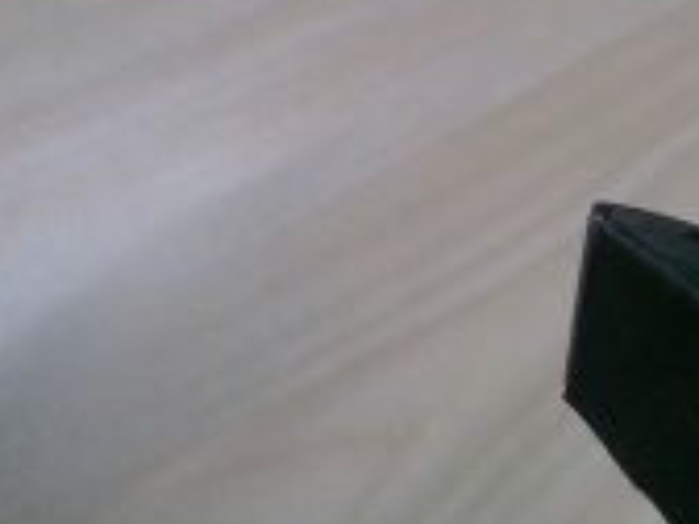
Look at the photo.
Q: Judge whether point (401, 172) lies more than 10 inches away from the camera. Answer yes or no.
A: no
Q: In this picture, how far from the camera is point (372, 472)? Roughly is fine.
A: 6 inches
Q: Can you tell how far point (31, 97) is from the camera? Roughly is fine.
A: 6 inches
Q: Which one's further back, point (101, 131) or point (592, 376)?
A: point (101, 131)
Q: how far between point (101, 131) and point (76, 18)
Roughly is fine.
A: 1 inch
